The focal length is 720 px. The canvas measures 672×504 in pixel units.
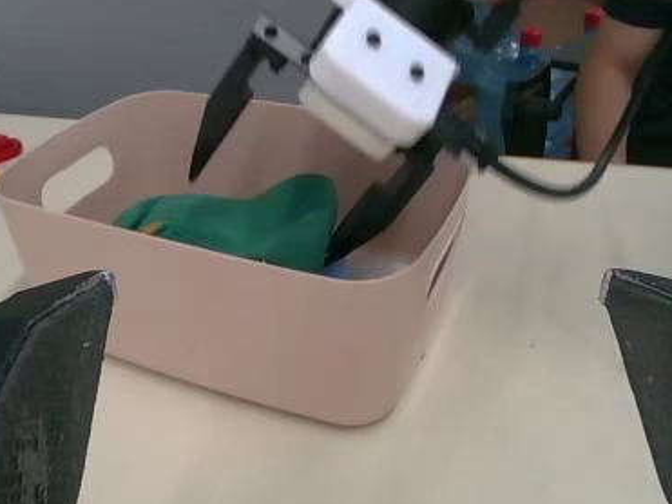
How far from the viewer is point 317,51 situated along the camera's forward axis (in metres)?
0.255

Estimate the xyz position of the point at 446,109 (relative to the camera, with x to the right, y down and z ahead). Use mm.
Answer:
(42, -53, 261)

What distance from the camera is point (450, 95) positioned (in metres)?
0.284

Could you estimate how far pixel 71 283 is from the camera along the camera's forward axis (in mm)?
91

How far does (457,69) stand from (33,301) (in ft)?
0.679

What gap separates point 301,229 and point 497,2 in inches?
5.84

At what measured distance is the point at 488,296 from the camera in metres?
0.433

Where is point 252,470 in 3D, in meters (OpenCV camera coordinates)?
(-0.039, 0.103, 0.337)

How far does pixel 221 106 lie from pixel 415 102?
111 millimetres

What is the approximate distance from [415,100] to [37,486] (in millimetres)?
202

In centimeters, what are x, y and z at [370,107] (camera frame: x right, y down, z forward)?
(1.3, -5.1, 24.8)

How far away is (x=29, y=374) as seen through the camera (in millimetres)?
69

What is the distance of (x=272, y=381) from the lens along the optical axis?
34.5 centimetres

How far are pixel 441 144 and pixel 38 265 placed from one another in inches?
8.16

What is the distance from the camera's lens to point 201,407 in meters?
0.368

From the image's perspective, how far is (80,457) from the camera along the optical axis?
0.085 m

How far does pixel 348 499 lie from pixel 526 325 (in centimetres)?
15.3

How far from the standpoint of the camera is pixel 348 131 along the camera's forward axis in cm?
26.4
